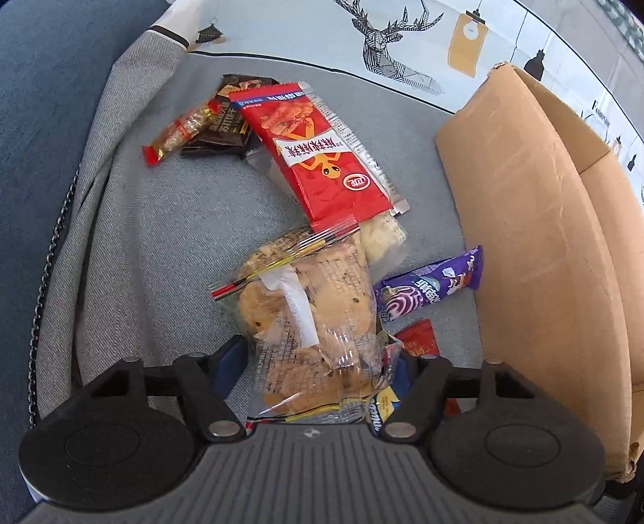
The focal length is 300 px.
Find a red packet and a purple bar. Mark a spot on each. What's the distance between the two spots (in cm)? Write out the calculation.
Red packet: pixel (322, 157), depth ~ 19.4 cm
Purple bar: pixel (430, 288), depth ~ 19.6 cm
Difference across the image ~ 11.7 cm
Depth difference = 19.6 - 19.4 = 0.2 cm
Distance = sqrt(difference across the image**2 + depth difference**2) = sqrt(11.7**2 + 0.2**2) = 11.7 cm
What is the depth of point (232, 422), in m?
0.063
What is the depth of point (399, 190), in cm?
25.1
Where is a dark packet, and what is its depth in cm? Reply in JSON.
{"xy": [226, 125], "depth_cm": 20.8}
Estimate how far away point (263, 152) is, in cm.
21.1
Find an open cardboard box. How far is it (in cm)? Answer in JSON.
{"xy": [535, 225], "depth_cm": 17.2}
